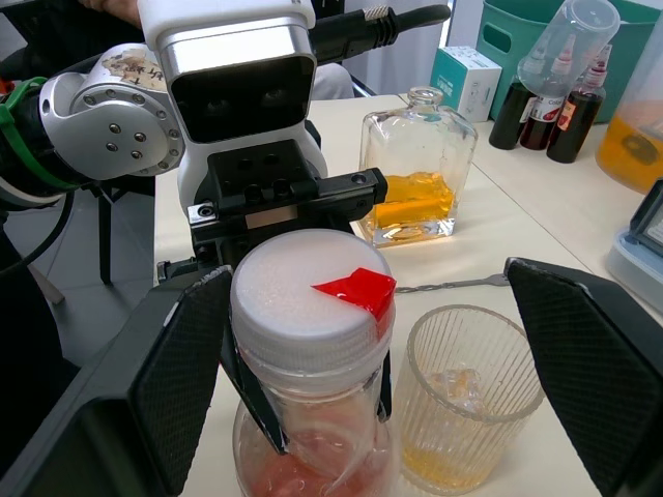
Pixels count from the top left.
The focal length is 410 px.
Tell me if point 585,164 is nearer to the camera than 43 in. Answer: yes
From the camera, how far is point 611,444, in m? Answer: 0.067 m
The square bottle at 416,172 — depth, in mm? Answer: 375 mm
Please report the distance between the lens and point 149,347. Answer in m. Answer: 0.062 m
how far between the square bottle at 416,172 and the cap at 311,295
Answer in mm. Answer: 302 mm
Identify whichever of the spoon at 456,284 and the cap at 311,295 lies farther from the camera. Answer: the spoon
